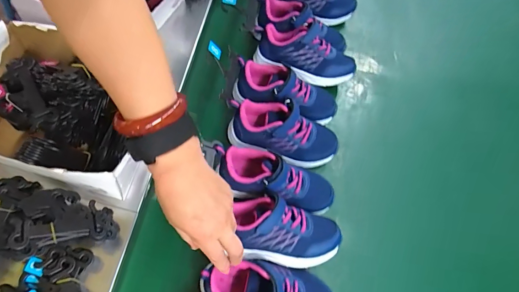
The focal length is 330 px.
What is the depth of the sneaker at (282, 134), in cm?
50.0
